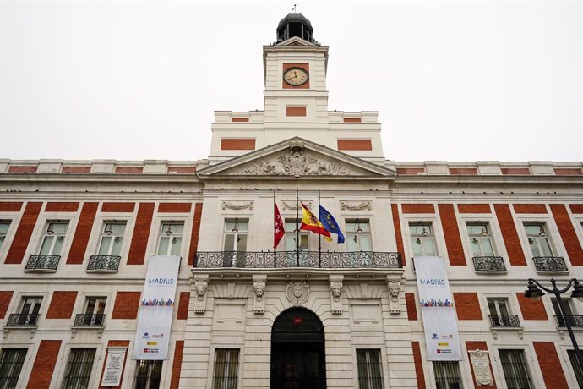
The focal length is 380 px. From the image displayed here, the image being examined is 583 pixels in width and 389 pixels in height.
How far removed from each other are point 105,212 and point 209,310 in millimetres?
7318

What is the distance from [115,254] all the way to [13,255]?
4.58 meters

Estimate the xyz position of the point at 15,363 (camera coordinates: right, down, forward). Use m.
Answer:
(-11.12, 6.79, 15.23)

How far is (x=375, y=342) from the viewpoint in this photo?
50.6 feet

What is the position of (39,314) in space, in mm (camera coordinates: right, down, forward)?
(-10647, 5047, 15961)

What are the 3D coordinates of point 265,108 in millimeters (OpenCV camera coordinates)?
(-1433, -4770, 21031)

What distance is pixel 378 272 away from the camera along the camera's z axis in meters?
16.0

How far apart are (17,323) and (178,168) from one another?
951 cm

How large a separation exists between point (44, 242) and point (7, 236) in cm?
170

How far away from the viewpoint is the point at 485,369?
15062 mm

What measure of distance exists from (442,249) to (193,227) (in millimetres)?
11648

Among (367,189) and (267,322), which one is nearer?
(267,322)

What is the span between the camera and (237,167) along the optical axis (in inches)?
741

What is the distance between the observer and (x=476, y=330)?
15.7 metres

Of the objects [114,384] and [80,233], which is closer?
[114,384]

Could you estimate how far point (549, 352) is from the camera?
15.3 meters

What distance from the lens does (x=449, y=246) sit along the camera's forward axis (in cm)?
1747

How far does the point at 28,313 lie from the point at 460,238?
19438mm

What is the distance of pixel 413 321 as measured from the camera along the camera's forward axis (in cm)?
1589

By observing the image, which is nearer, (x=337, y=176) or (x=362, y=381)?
(x=362, y=381)

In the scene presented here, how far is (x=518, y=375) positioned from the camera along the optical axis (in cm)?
1519
